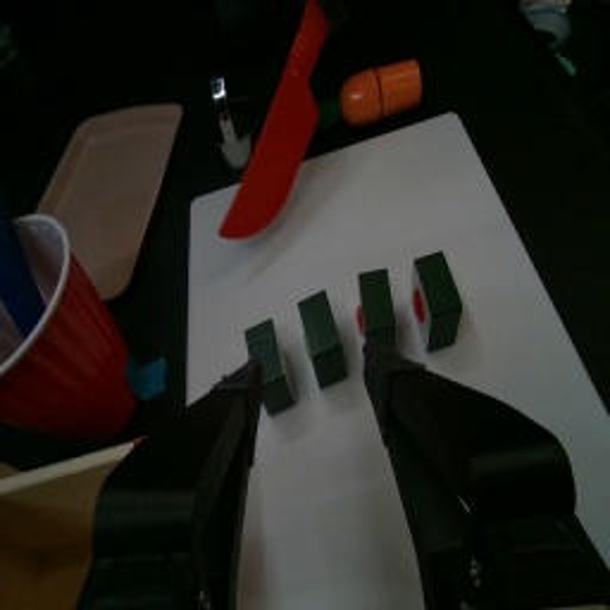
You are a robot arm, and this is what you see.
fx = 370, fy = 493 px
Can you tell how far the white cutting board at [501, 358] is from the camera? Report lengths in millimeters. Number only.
228
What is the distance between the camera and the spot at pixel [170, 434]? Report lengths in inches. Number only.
3.5
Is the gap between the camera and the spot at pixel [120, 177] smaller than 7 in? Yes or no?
No
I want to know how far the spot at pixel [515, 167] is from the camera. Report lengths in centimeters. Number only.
28.7
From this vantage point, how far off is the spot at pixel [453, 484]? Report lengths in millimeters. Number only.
82
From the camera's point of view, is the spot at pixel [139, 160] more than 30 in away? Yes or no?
No
